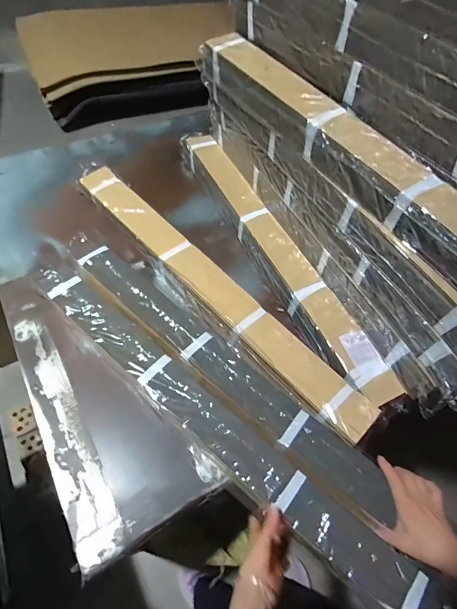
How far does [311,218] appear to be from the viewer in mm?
850

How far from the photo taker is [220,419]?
65.3 cm

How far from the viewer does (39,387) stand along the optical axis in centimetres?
76.3

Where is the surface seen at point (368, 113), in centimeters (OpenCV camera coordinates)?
(29.5, -40.2, 73.1)

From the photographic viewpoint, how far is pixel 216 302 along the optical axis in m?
0.826

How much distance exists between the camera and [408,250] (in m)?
0.642

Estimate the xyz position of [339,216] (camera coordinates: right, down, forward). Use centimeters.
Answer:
(24.3, -19.2, 76.1)

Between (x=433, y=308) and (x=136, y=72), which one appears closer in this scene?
(x=433, y=308)

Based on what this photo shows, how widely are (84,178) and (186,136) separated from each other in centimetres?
39.5

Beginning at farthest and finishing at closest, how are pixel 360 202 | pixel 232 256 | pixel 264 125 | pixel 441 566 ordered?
pixel 232 256 → pixel 264 125 → pixel 360 202 → pixel 441 566

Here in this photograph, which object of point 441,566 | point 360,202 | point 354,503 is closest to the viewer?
point 441,566

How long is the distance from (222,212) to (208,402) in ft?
2.103

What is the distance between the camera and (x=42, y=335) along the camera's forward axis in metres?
0.836

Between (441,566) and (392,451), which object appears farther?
(392,451)

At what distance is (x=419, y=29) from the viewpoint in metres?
0.602

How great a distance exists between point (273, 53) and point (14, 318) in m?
0.927

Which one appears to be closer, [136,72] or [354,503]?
[354,503]

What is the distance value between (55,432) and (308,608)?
102.2cm

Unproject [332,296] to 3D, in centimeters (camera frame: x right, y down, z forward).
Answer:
(26.2, -2.0, 87.3)

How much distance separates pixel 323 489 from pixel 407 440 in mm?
1758

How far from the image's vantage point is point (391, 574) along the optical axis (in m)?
0.555

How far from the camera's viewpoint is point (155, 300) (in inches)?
31.20

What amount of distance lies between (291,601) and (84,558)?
0.838 metres
